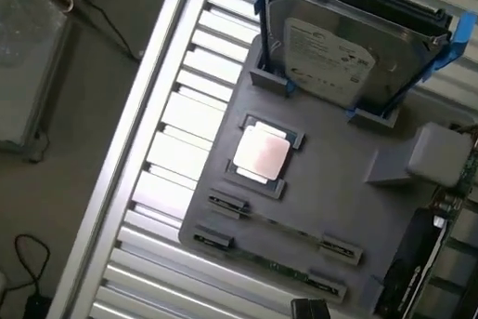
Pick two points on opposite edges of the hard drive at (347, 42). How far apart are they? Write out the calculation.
True size ≈ 10.0 cm
Edge pixels: (266, 14), (427, 71)
Size in the image = √((427 − 266)² + (71 − 14)²) = 171 px
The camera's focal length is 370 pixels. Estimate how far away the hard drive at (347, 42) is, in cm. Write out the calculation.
Depth = focal length × true size ÷ size in the image = 370 × 10.0 ÷ 171 = 21.6 cm
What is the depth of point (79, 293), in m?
0.360
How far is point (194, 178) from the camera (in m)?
0.346
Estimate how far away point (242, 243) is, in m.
0.341
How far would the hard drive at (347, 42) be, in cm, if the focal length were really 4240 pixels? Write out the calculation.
Depth = focal length × true size ÷ size in the image = 4240 × 10.0 ÷ 171 = 248.0 cm
